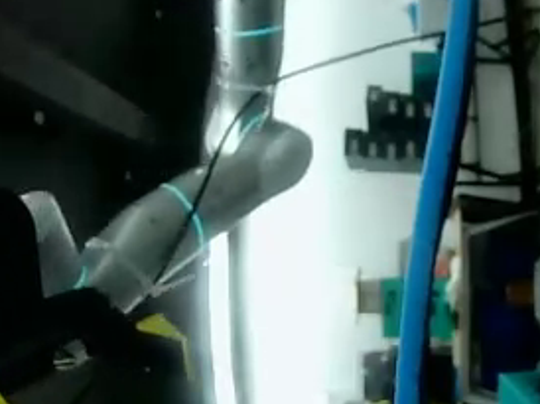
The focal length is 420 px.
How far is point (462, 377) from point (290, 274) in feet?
5.146

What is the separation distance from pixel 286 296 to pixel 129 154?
1740 mm

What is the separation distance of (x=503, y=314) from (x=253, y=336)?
6.659ft

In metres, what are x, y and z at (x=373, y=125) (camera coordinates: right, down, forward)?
(0.692, -0.536, 2.776)

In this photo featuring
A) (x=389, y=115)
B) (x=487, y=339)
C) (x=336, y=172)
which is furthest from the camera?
(x=336, y=172)

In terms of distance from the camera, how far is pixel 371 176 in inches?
122.69

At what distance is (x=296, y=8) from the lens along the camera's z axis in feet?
11.712

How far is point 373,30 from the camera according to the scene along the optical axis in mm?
3247

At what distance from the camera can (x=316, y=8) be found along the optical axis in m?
3.483

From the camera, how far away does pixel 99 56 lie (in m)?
2.932

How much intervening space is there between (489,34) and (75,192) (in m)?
3.504

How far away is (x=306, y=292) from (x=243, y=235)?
72.1 cm

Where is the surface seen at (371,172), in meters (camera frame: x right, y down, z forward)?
(0.757, -0.226, 3.066)

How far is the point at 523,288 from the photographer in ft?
7.529

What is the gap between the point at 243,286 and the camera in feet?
11.396

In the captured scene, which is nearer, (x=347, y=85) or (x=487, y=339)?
(x=487, y=339)

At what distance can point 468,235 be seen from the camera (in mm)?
2282

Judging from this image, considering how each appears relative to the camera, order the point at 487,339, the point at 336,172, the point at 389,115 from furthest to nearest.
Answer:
the point at 336,172 → the point at 389,115 → the point at 487,339

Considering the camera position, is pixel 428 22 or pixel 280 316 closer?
pixel 428 22

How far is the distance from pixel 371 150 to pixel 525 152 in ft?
4.133

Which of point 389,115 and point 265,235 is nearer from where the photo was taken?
point 389,115

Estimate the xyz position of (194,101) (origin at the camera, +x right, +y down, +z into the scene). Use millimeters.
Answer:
(-710, -878, 3609)

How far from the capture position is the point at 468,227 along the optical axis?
7.596ft
